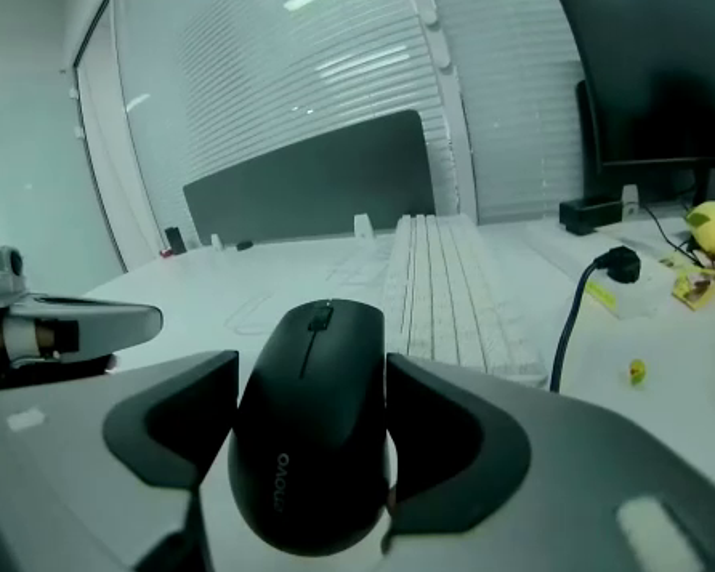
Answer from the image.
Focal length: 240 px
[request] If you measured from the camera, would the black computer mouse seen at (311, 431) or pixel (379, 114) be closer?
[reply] the black computer mouse seen at (311, 431)
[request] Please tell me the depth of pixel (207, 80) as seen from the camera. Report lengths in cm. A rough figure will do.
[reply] 47 cm
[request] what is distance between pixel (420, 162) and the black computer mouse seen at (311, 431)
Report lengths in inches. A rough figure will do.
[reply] 19 in
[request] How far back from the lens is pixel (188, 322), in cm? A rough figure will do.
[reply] 34 cm
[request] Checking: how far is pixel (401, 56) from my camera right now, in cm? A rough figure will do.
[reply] 36 cm
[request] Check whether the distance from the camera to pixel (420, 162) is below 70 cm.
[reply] yes
